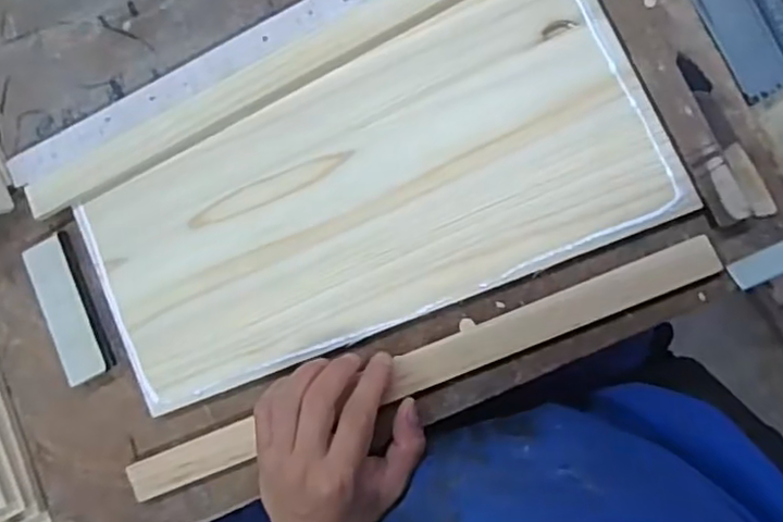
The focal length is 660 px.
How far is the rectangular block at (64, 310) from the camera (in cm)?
50.7
